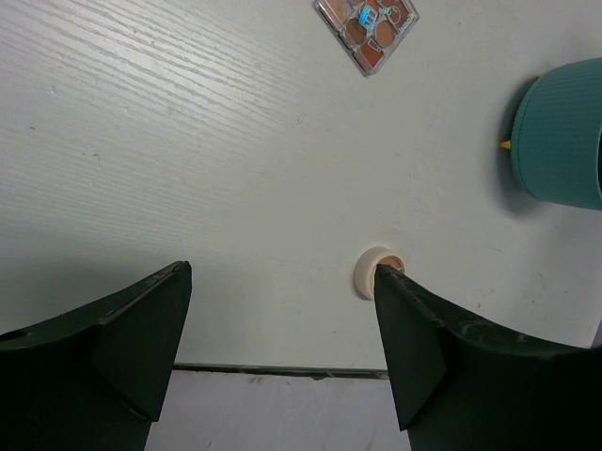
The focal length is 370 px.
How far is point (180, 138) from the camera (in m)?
0.244
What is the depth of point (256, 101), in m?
0.263
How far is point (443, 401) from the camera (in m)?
0.081
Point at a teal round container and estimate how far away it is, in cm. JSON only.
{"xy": [557, 129], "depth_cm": 33.8}
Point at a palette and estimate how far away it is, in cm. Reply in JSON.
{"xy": [371, 27], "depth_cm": 28.7}
